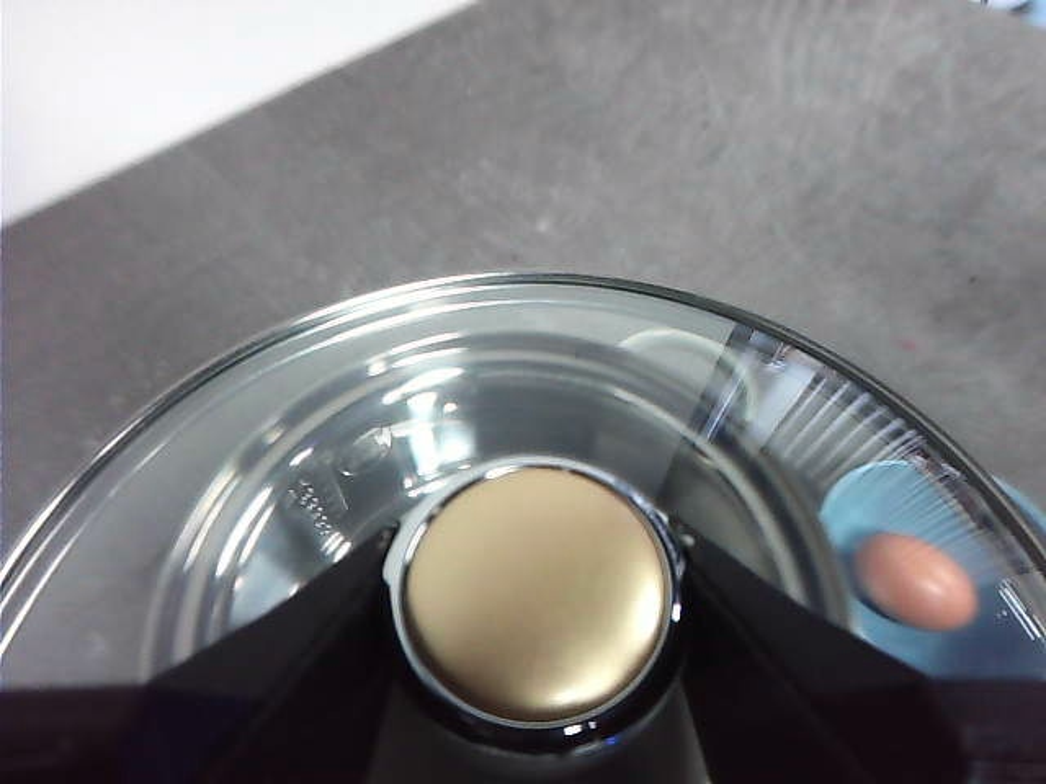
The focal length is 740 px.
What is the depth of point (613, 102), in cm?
65.4
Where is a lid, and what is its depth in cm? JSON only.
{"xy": [520, 420], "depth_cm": 19.2}
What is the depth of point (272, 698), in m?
0.077
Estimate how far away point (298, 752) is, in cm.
8.3
